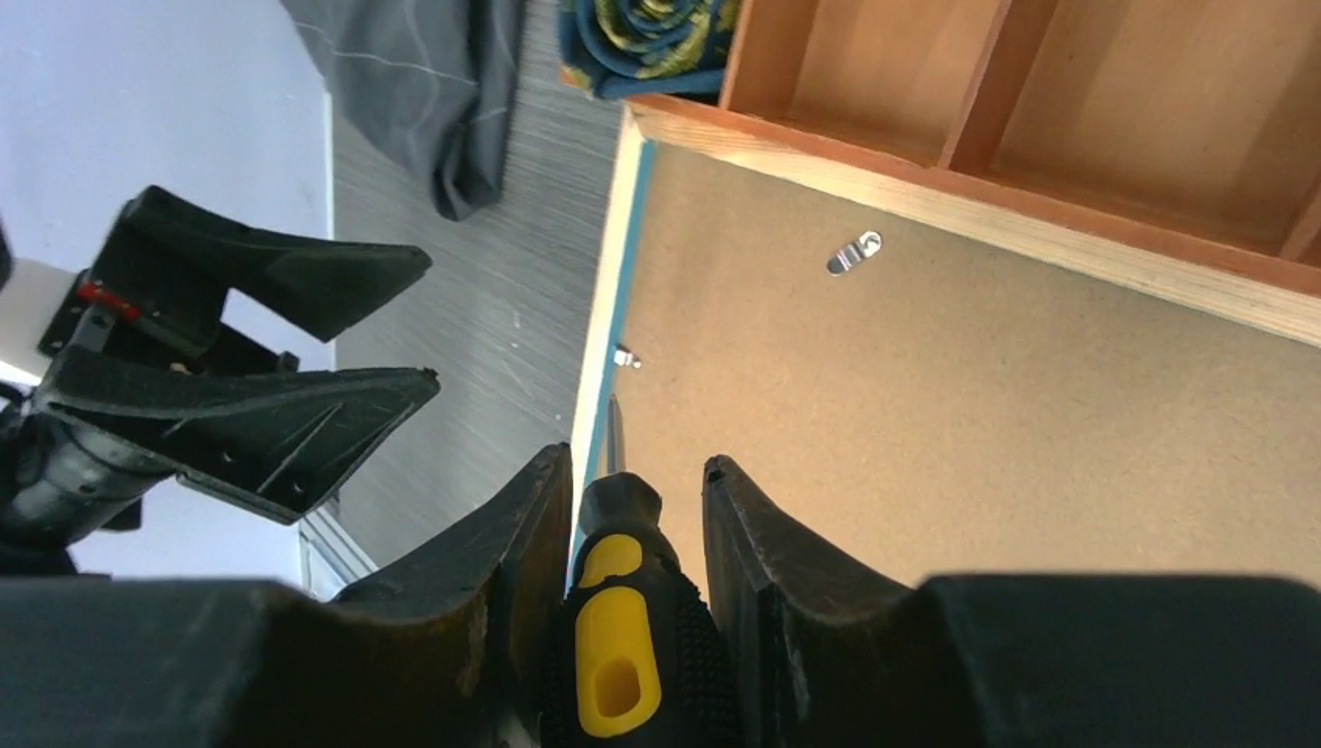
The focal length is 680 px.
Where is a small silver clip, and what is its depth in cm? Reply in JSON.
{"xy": [865, 245], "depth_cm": 25.9}
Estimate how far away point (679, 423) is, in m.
0.344
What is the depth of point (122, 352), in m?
0.265
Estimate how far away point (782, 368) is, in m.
0.297
